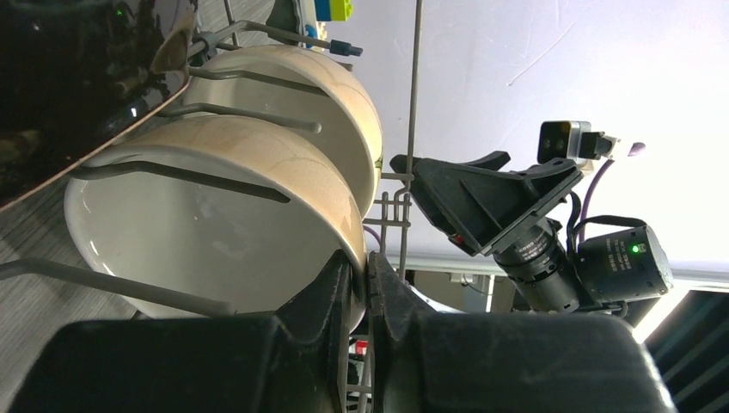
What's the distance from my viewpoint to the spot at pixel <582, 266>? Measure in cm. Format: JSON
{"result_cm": 31.7}
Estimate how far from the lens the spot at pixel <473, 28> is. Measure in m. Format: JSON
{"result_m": 0.540}
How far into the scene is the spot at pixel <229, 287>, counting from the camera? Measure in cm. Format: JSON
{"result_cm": 19.1}
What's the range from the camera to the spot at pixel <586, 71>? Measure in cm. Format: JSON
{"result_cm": 56.1}
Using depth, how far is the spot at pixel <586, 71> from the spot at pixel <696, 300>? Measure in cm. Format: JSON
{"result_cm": 240.8}
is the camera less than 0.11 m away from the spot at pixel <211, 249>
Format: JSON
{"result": false}
